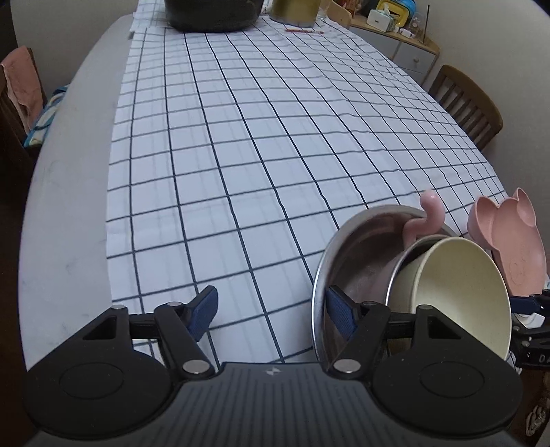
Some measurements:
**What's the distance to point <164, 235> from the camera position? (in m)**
0.212

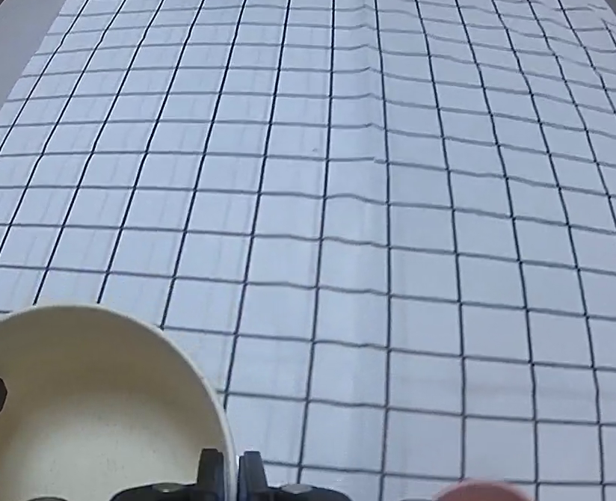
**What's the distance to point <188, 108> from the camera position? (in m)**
0.458

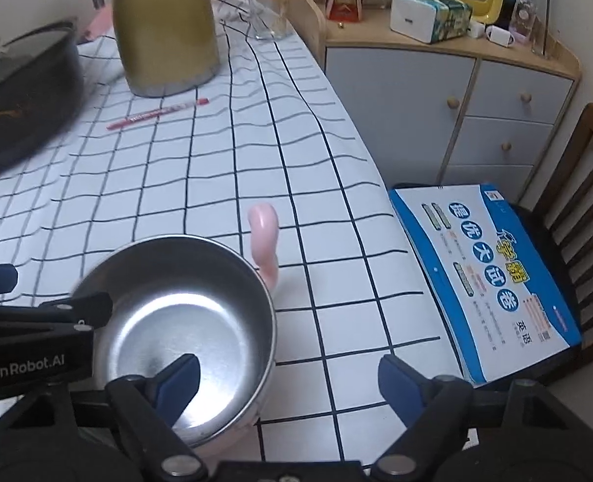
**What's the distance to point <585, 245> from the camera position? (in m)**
0.616

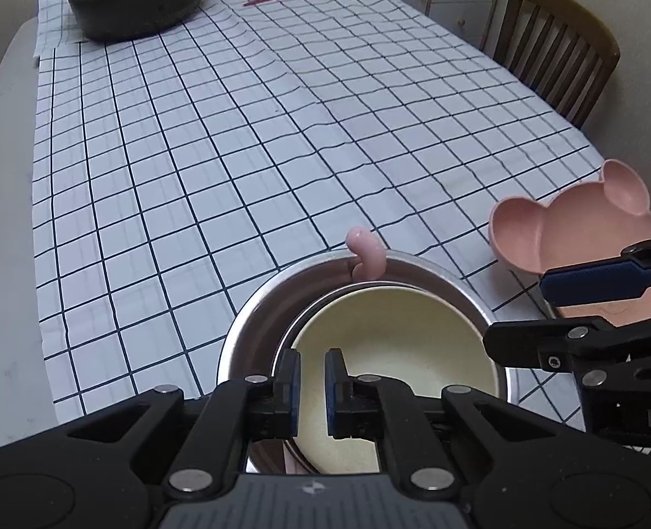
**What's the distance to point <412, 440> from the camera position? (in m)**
0.072

